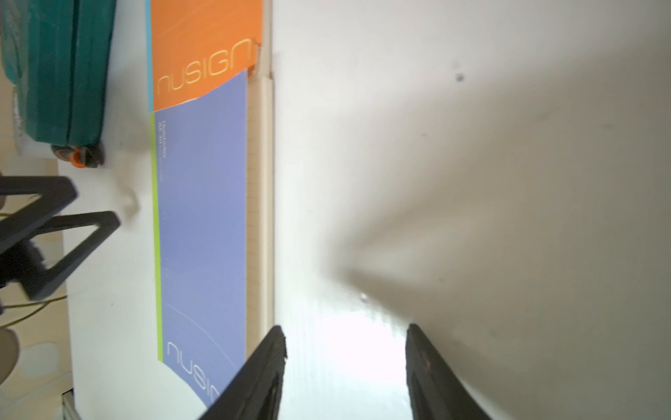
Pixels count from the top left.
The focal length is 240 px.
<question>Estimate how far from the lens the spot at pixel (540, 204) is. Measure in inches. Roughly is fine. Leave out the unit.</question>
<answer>3</answer>
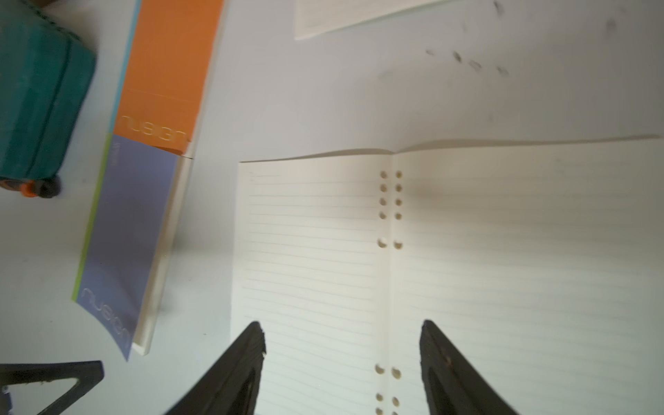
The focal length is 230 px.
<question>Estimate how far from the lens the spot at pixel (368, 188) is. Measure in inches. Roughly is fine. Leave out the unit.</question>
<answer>7</answer>
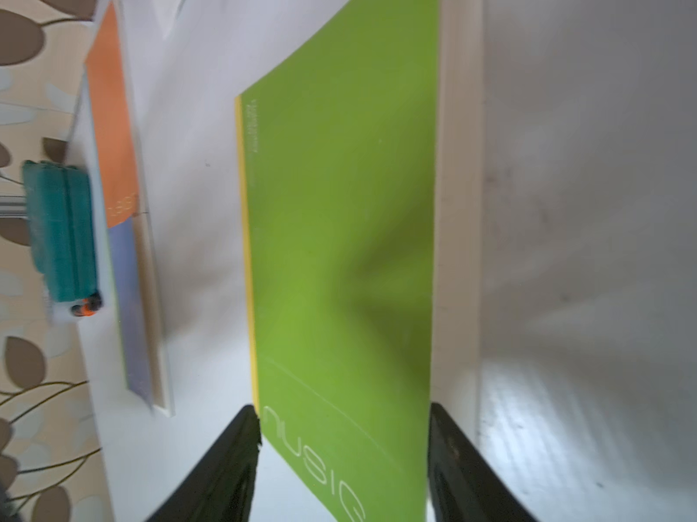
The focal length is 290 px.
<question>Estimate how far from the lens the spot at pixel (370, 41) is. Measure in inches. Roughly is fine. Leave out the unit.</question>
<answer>5</answer>
